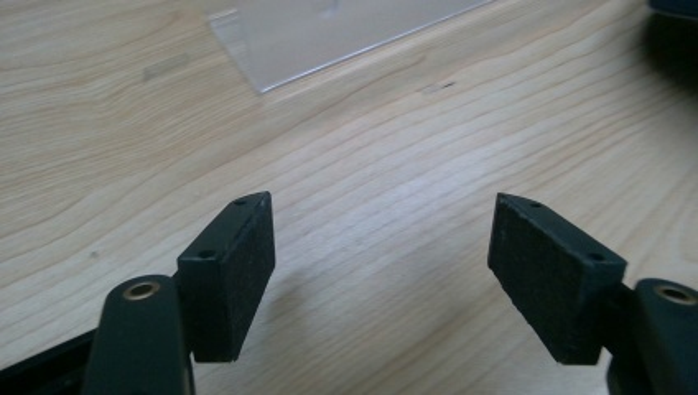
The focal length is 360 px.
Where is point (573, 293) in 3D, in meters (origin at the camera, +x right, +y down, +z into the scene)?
(0.045, 0.019, 0.071)

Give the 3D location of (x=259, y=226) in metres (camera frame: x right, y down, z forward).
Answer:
(-0.023, 0.007, 0.089)

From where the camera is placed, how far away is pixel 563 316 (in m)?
0.075

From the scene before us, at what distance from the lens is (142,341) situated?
5.4 centimetres

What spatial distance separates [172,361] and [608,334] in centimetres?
7.9

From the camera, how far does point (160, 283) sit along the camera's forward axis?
0.067 meters

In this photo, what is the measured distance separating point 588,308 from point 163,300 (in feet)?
0.265

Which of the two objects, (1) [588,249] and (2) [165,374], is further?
(1) [588,249]

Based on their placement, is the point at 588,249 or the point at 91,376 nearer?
the point at 91,376

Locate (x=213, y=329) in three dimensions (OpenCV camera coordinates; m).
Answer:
(-0.027, 0.027, 0.071)

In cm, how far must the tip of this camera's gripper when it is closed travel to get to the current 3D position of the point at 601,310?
6.1

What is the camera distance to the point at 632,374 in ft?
0.201

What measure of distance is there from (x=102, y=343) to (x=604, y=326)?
90 mm

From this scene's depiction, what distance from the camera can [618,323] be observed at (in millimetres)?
68

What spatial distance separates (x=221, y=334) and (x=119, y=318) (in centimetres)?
2.0

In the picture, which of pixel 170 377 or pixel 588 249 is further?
pixel 588 249

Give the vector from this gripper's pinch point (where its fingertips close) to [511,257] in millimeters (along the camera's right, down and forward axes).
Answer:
(34, 9, -18)

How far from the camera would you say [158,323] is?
57mm

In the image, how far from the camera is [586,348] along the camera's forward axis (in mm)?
73

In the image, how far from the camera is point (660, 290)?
0.213 feet

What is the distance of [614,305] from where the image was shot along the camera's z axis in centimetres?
6.8

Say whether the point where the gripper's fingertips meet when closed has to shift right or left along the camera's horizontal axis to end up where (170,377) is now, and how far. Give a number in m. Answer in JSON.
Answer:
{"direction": "left", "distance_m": 0.033}

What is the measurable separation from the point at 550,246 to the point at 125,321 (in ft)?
0.276
